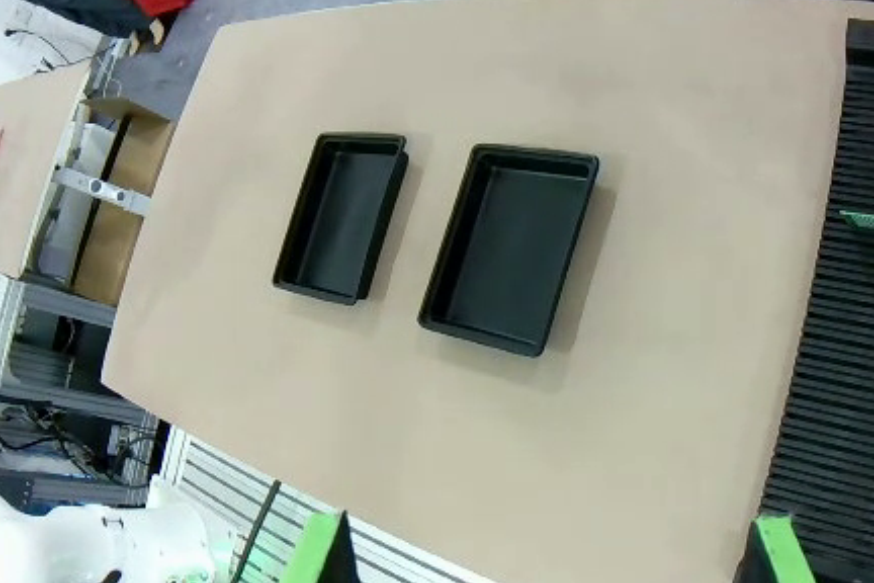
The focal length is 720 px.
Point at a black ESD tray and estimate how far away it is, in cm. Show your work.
Location: (346, 199)
Edges: (316, 296), (366, 134)
Apparent size = sqrt((366 - 316)**2 + (296 - 134)**2) = 170 px
True size ~ 19.2 cm
Depth = focal length * true size / apparent size = 720 * 19.2 / 170 = 81.3 cm
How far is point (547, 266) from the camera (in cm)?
67.0
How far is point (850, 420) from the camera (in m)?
0.504
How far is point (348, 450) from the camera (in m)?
0.732
